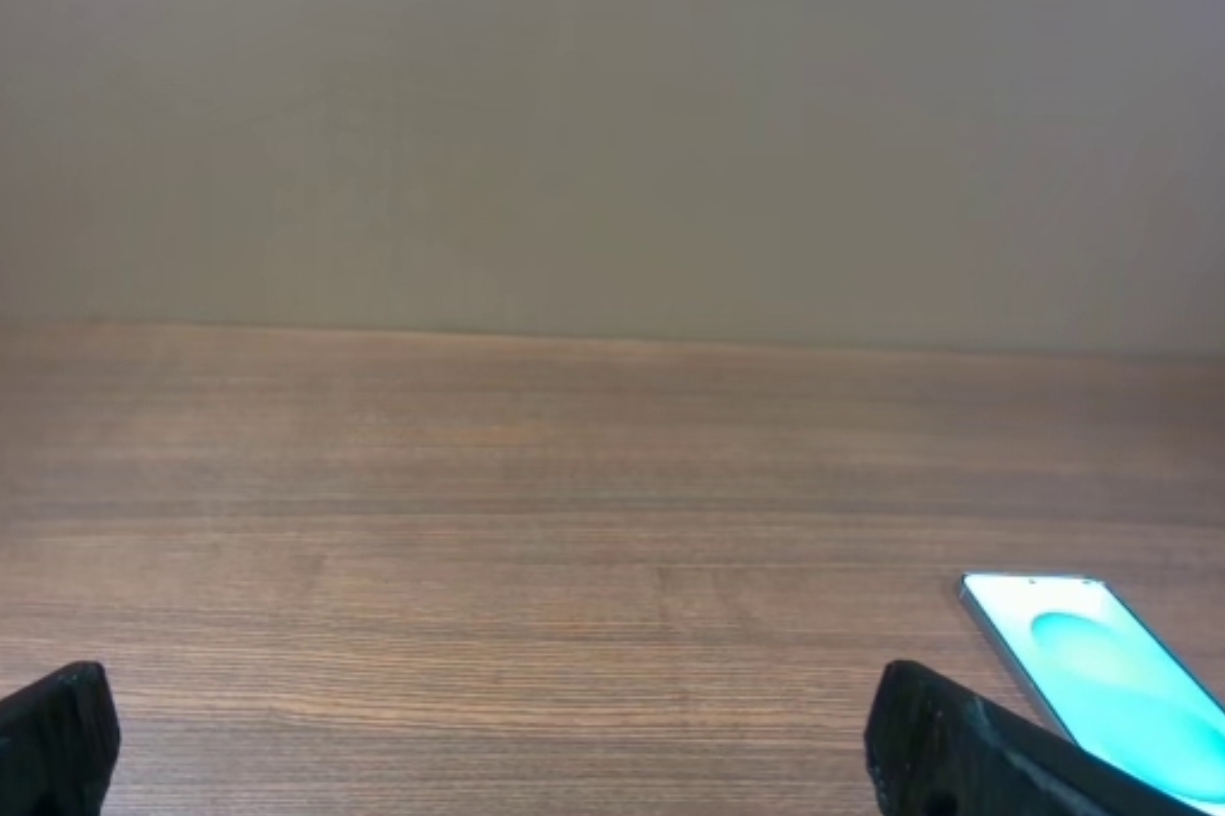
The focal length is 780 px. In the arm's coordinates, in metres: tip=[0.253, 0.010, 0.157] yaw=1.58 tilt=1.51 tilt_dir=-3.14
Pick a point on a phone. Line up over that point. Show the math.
Phone: at (1111, 687)
Going straight down, the gripper lands: below the picture
Gap right in the picture ≈ 0.259 m
Gap up in the picture ≈ 0.157 m
Picture right, in the arm's axes = (cos(yaw), sin(yaw)) = (cos(1.58), sin(1.58)) = (-0.009, 1.000)
Picture up, in the arm's axes = (-sin(yaw), cos(yaw)) = (-1.000, -0.009)
Move = gap right × picture right + gap up × picture up = 0.259 × (-0.009, 1.000) + 0.157 × (-1.000, -0.009) = (-0.159, 0.258) m
Target = tip + move = (0.253, 0.010) + (-0.159, 0.258) = (0.094, 0.268) m
Distance to move = √((-0.159)² + 0.258²) = 0.303 m
Lined up before moving (within 0.02 m)? 0.303 ≥ 0.02, so no
